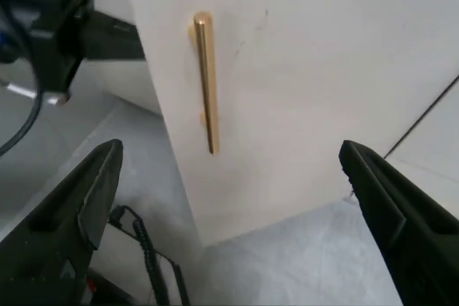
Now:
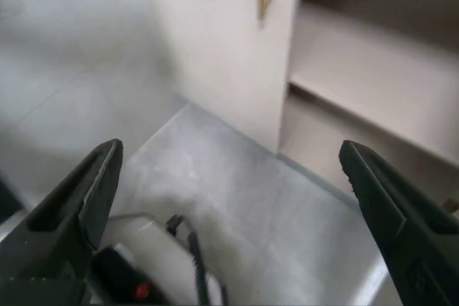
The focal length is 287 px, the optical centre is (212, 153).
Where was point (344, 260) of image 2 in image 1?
[291, 228]
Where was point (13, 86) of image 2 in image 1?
out of view
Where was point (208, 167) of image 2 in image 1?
[149, 162]
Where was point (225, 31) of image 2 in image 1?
[141, 9]
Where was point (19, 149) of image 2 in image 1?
out of view
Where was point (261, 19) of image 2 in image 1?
out of view
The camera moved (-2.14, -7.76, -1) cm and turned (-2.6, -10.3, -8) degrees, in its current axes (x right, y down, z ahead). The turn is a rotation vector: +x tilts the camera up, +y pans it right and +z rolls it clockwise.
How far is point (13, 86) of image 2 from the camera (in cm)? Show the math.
In image 1: out of view, so can't triangulate
Depth: about 63.9 cm
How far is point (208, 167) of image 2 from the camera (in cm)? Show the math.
In image 1: (149, 162)
Lens distortion: small
Corrected for the turn = (149, 162) rotated by (2.6, 10.3, 8) degrees = (202, 144)
Parallax in y = 144 - 167 = -23 px
Pixels from centre = 144 - 153 = -9 px
Depth = (focal length * move down - pixels from centre * move ahead) / parallax = (287 * (-7.76) - (-9) * (-1)) / (-23) = (-2227.12 - 9) / (-23) = -2236.12 / (-23) = 97.2 cm
